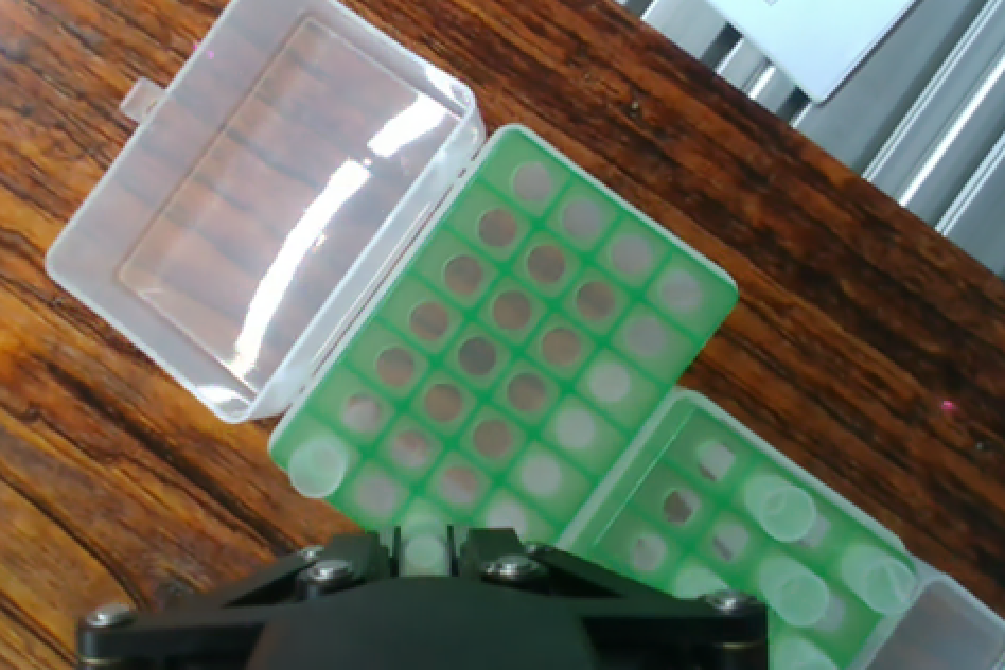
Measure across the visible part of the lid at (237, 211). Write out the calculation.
Actual size: about 17.0 cm
Opposite edges: (138, 346), (374, 27)
Apparent size = sqrt((374 - 138)^2 + (346 - 27)^2) = 397 px
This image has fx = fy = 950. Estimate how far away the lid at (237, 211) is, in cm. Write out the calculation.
Depth = focal length * actual size / apparent size = 950 * 17.0 / 397 = 40.7 cm
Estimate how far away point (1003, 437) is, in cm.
42.0
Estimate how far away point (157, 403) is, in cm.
41.5
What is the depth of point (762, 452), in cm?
28.3
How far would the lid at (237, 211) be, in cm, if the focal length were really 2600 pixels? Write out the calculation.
Depth = focal length * actual size / apparent size = 2600 * 17.0 / 397 = 111.3 cm
